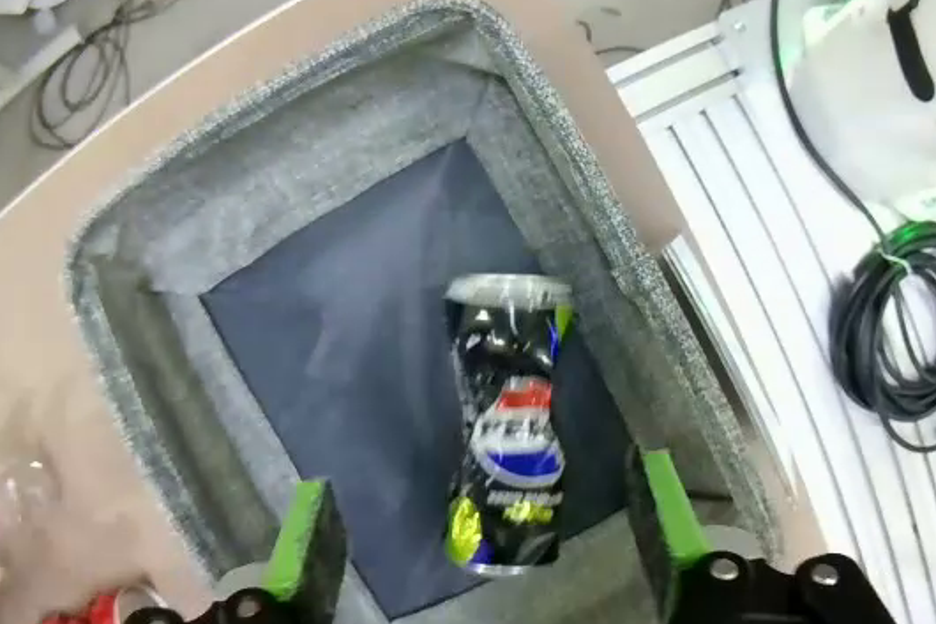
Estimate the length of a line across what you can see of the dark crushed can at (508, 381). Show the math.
Physical span ≈ 13.1 cm
Edge pixels: (508, 274), (508, 573)
Span in pixels = 573 - 274 = 299 px
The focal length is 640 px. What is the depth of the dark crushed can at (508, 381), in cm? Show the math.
Depth = focal length · physical span / span in pixels = 640 · 13.1 / 299 = 28.0 cm
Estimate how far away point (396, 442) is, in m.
0.317
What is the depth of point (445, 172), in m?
0.309
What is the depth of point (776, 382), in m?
0.446
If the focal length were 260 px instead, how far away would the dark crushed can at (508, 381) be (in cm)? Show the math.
Depth = focal length · physical span / span in pixels = 260 · 13.1 / 299 = 11.4 cm
